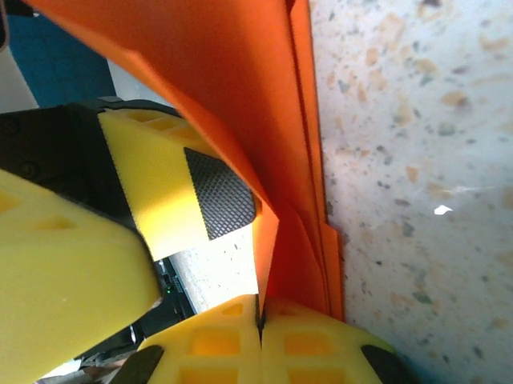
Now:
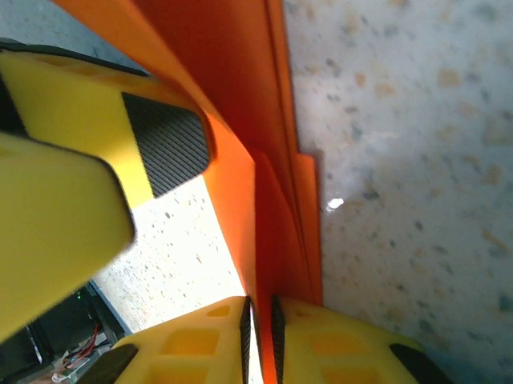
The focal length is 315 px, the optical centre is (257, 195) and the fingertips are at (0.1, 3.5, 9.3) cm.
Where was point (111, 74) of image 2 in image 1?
[183, 126]
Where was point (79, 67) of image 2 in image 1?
[159, 121]
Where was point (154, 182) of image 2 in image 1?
[209, 226]
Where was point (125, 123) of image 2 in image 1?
[186, 173]
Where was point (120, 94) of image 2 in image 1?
[183, 148]
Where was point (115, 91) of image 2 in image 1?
[178, 146]
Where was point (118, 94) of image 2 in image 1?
[181, 149]
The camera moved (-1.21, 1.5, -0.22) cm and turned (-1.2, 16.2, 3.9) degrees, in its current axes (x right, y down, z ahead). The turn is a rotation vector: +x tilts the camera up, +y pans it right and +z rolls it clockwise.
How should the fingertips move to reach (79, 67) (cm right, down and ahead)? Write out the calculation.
In image 1: (159, 121)
Lens distortion: small
Without the rotation = (159, 121) rotated by (1.2, -16.2, -3.9) degrees = (42, 114)
Disparity in y = 114 - 67 = 47 px
Pixels from centre = 114 - 195 = -81 px
Depth = (focal length × move down - pixels from centre × move ahead) / disparity = (315 × 1.5 - (-81) × (-0.22)) / 47 = (472.5 - 17.82) / 47 = 454.68 / 47 = 9.7 cm
Right of the camera = (x - centre x) × depth / focal length = (79 - 257) × 9.7 / 315 = -5.5 cm
Down from the camera = (y - centre y) × depth / focal length = (67 - 195) × 9.7 / 315 = -3.9 cm
From the fingertips = (right, down, depth) - fingertips = (-5.5, -3.9, 9.7) - (0.1, 3.5, 9.3) = (-5.6, -7.4, 0.4) cm
Between the fingers? no
